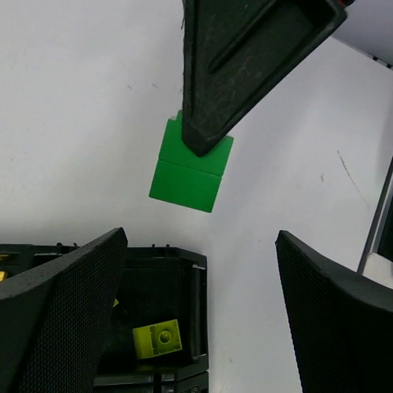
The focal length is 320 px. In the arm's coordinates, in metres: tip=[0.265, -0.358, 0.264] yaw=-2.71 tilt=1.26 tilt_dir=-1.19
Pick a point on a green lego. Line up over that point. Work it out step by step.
Green lego: pixel (187, 170)
Where the gripper would land: (174, 290)
Gap right in the picture ~ -0.008 m (as if seen from straight overhead; perspective puts the point's pixel right of the landing spot)
Gap up in the picture ~ 0.027 m
Picture right, in the arm's axes = (cos(yaw), sin(yaw)) = (cos(-2.71), sin(-2.71)) = (-0.908, -0.418)
Picture up, in the arm's axes = (-sin(yaw), cos(yaw)) = (0.418, -0.908)
Move = gap right * picture right + gap up * picture up = -0.008 * (-0.908, -0.418) + 0.027 * (0.418, -0.908) = (0.019, -0.021) m
Target = tip + move = (0.265, -0.358) + (0.019, -0.021) = (0.284, -0.379) m
Distance to move = sqrt(0.019**2 + (-0.021)**2) = 0.028 m
Already lined up (within 0.02 m)? 0.028 >= 0.02, so no
